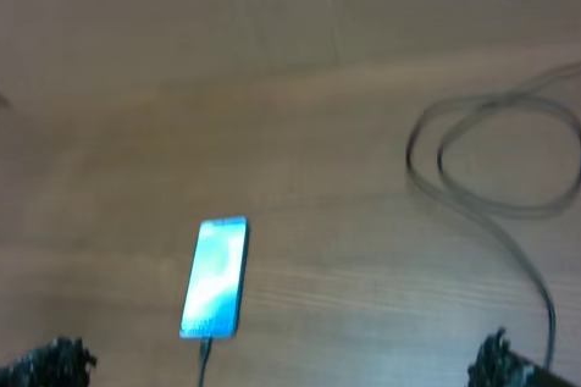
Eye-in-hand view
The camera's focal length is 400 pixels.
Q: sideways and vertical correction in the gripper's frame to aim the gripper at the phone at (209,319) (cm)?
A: left 9.3, down 24.5
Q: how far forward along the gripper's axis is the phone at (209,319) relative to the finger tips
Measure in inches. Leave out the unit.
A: 12.4
